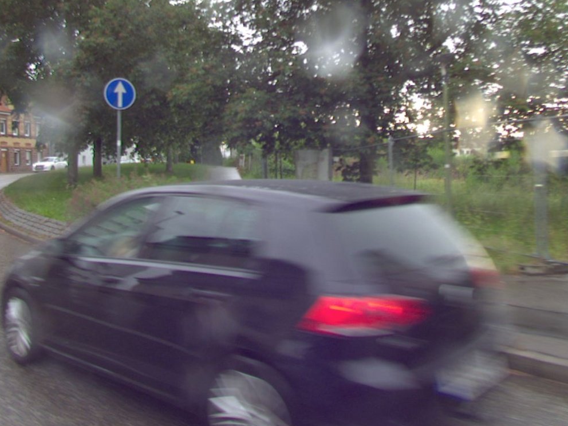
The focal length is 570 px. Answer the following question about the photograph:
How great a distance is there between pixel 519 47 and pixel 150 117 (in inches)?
439

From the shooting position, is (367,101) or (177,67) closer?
(367,101)

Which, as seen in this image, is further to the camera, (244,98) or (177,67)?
(177,67)

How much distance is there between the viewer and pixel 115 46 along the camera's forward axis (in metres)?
16.2

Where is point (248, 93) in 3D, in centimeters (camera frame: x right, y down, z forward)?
(-97, -313, 1516)

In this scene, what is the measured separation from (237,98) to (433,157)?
17.4 ft

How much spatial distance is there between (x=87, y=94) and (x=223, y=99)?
4128 millimetres

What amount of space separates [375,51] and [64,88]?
9701 mm

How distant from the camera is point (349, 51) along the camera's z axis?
49.6ft

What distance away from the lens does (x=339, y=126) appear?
15.1 metres

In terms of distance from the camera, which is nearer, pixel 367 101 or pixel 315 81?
pixel 315 81

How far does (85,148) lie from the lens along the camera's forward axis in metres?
18.9

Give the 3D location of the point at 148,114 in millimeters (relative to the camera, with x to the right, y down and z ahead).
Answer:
(-4988, -3527, 20652)

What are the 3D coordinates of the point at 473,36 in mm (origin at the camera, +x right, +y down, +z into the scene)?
(5147, -4651, 15315)

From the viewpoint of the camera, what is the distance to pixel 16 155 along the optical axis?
56.5m

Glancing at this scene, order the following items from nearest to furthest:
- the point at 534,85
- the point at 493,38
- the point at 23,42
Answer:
the point at 534,85 → the point at 493,38 → the point at 23,42

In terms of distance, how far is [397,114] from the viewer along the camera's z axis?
14485 millimetres

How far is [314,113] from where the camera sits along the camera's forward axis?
13.3m

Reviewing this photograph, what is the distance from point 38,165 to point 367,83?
44892mm

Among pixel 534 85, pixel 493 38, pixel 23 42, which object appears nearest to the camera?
pixel 534 85

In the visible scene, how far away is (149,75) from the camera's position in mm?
17709

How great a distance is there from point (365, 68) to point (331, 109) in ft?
4.77

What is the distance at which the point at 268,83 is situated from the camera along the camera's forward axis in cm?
1653
